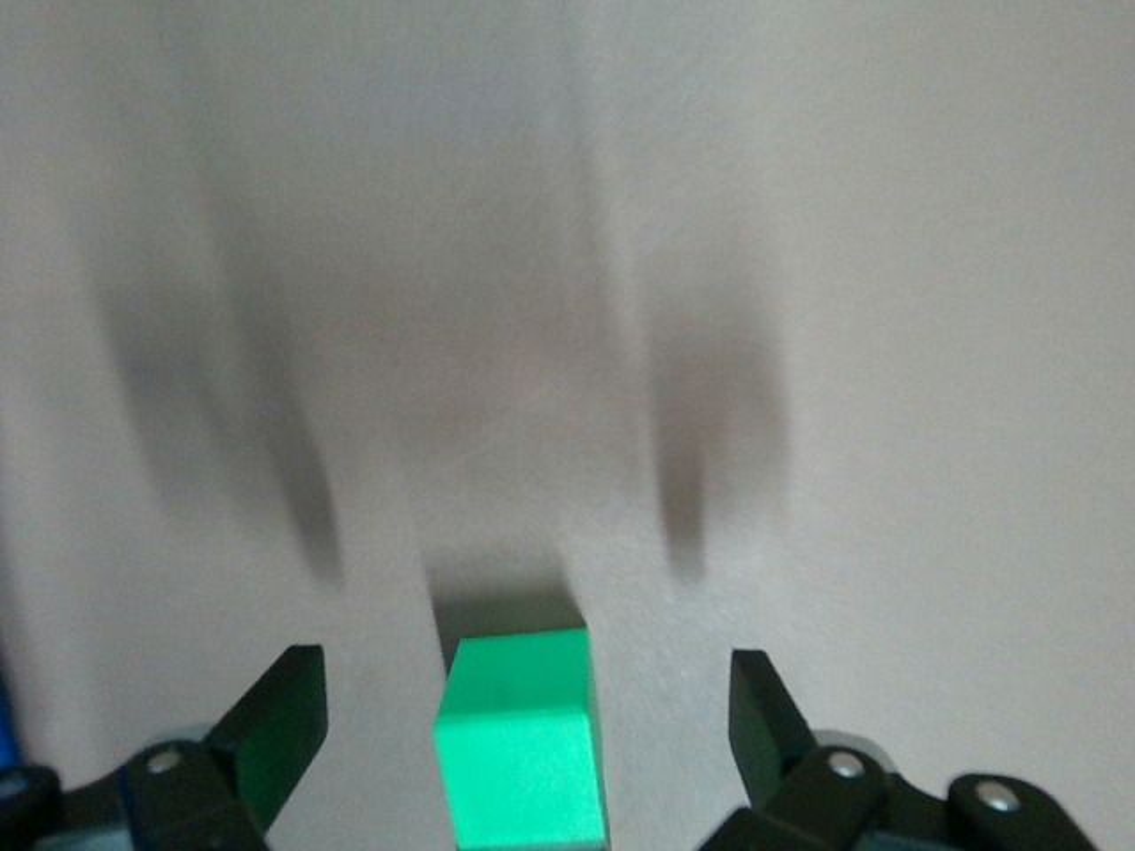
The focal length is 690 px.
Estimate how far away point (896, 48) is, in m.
0.142
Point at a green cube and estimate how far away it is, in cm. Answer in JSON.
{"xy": [518, 736], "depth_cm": 13.9}
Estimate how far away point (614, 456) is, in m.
0.166
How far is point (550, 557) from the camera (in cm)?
17.3
